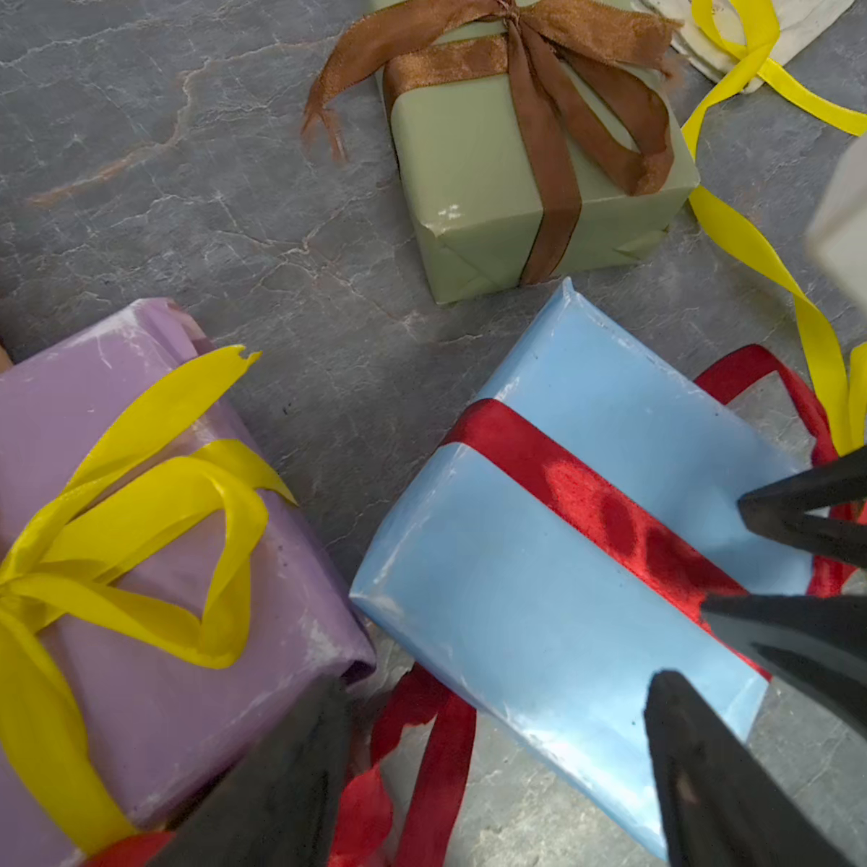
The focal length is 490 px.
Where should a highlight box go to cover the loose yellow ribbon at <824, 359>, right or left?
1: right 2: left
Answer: 1
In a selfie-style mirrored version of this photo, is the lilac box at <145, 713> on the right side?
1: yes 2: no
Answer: 1
